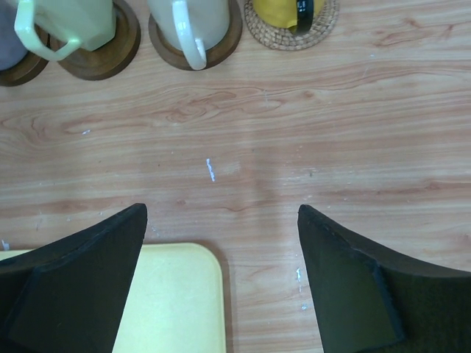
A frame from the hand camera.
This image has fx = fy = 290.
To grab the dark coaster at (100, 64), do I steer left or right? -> left
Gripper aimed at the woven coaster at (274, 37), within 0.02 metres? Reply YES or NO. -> NO
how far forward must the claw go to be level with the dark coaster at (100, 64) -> 0.232 metres
